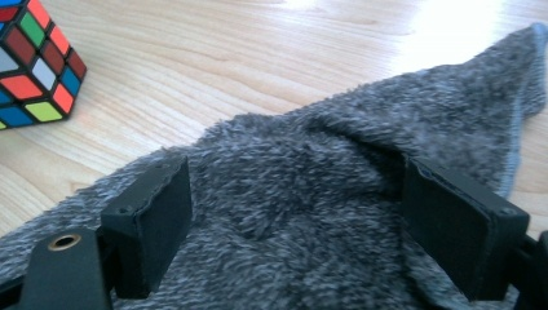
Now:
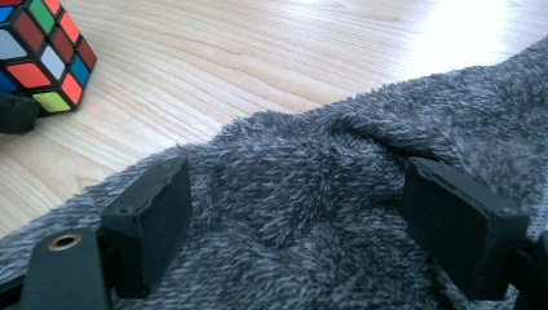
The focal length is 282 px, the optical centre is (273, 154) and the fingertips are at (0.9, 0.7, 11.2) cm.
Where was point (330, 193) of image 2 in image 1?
[305, 187]
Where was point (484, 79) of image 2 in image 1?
[449, 77]
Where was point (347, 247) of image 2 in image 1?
[322, 237]
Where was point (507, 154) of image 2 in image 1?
[465, 145]
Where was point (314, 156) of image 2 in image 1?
[288, 154]
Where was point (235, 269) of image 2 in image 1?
[218, 261]
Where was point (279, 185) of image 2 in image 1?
[257, 181]
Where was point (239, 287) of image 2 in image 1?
[222, 277]
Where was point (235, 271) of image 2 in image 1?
[218, 263]
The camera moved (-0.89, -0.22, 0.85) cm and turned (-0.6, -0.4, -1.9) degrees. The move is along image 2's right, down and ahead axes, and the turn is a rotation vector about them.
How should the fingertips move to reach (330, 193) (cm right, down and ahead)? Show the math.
In image 1: (305, 187)
Lens distortion: small
Corrected for the turn = (305, 187) rotated by (0.6, 0.4, 1.9) degrees = (306, 185)
Parallax in x = 306 - 330 = -24 px
Pixels from centre = 306 - 273 = 33 px
Depth = (focal length * move right - pixels from centre * move ahead) / parallax = (282 * (-0.89) - 33 * 0.85) / (-24) = (-250.98 - 28.05) / (-24) = -279.03 / (-24) = 11.6 cm
Right of the camera = (x - centre x) * depth / focal length = (330 - 273) * 11.6 / 282 = 2.3 cm
Down from the camera = (y - centre y) * depth / focal length = (193 - 154) * 11.6 / 282 = 1.6 cm
From the fingertips = (right, down, depth) - fingertips = (2.3, 1.6, 11.6) - (0.9, 0.7, 11.2) = (1.4, 0.9, 0.4) cm
Between the fingers? yes
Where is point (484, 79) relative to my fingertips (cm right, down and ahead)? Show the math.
In image 1: (449, 77)
Lens distortion: small
Corrected for the turn = (449, 77) rotated by (0.6, 0.4, 1.9) degrees = (455, 79)
Parallax in x = 455 - 484 = -29 px
Pixels from centre = 455 - 273 = 182 px
Depth = (focal length * move right - pixels from centre * move ahead) / parallax = (282 * (-0.89) - 182 * 0.85) / (-29) = (-250.98 - 154.7) / (-29) = -405.68 / (-29) = 14.0 cm
Right of the camera = (x - centre x) * depth / focal length = (484 - 273) * 14.0 / 282 = 10.5 cm
Down from the camera = (y - centre y) * depth / focal length = (79 - 154) * 14.0 / 282 = -3.7 cm
From the fingertips = (right, down, depth) - fingertips = (10.5, -3.7, 14.0) - (0.9, 0.7, 11.2) = (9.6, -4.4, 2.8) cm
Between the fingers? no
